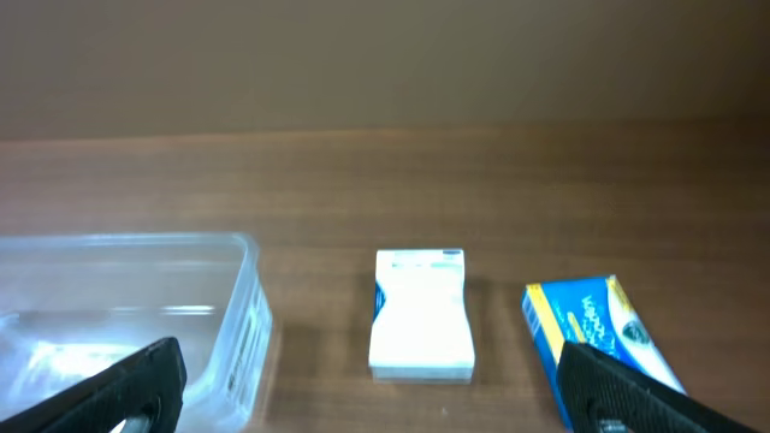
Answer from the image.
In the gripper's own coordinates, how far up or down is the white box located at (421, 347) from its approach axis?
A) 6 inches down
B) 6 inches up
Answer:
A
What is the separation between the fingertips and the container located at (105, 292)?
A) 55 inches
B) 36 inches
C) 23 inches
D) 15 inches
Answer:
D
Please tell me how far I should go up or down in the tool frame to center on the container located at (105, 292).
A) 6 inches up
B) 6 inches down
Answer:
B
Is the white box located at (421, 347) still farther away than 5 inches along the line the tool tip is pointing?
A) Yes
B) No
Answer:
A
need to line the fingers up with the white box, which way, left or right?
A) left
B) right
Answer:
B
